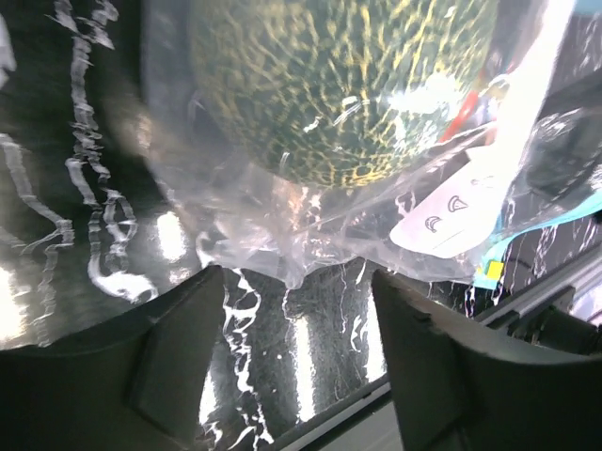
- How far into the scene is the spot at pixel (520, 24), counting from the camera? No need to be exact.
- 12 centimeters
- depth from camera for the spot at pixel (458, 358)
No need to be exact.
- 7 centimeters
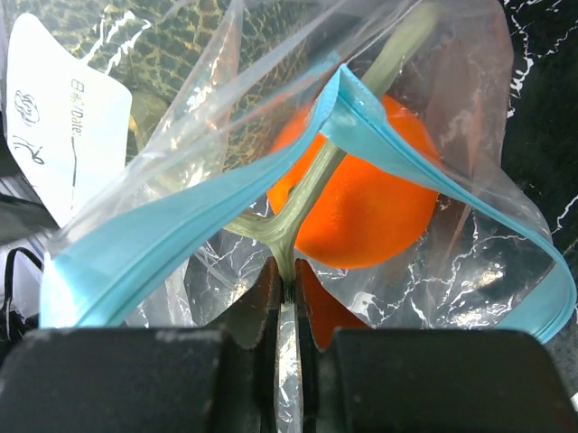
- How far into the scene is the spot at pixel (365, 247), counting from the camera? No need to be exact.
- 15 centimeters
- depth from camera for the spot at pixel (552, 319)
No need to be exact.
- 15 centimeters
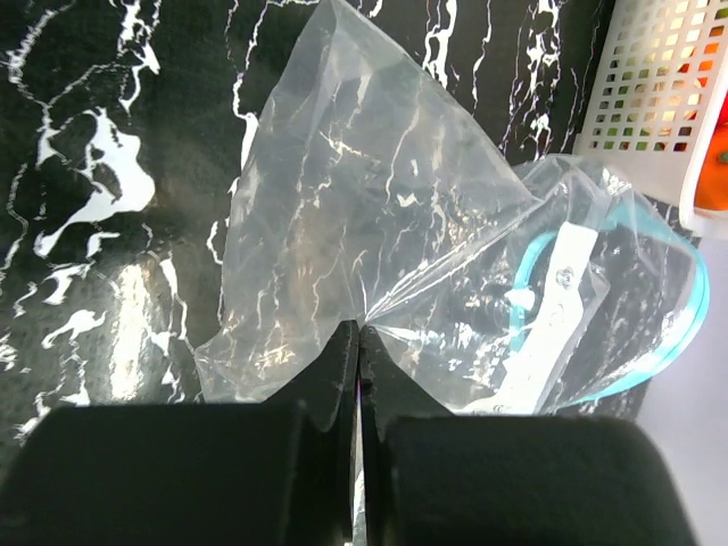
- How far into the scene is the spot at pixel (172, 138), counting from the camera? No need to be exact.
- 18 centimeters
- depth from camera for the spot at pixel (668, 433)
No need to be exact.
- 81 centimeters
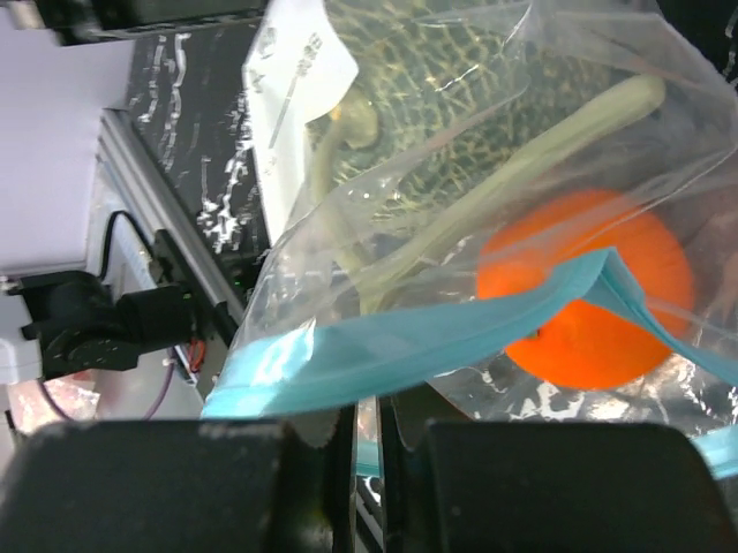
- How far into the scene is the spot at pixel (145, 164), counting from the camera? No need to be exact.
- 52 centimeters
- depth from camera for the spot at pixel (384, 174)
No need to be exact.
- 25 centimeters
